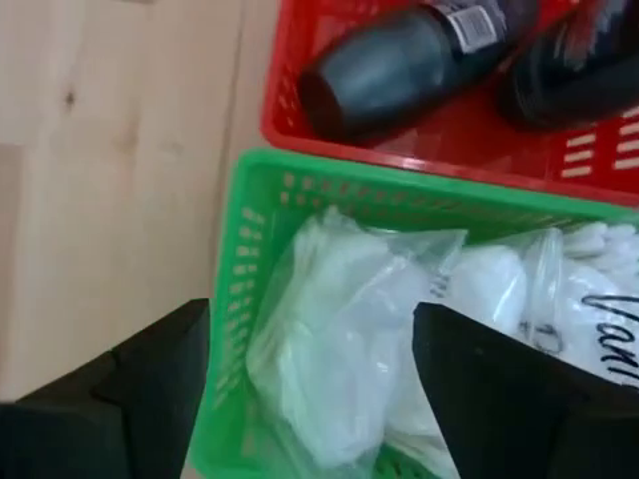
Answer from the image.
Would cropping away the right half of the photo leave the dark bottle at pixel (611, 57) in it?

no

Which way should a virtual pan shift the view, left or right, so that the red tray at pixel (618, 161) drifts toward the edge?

left

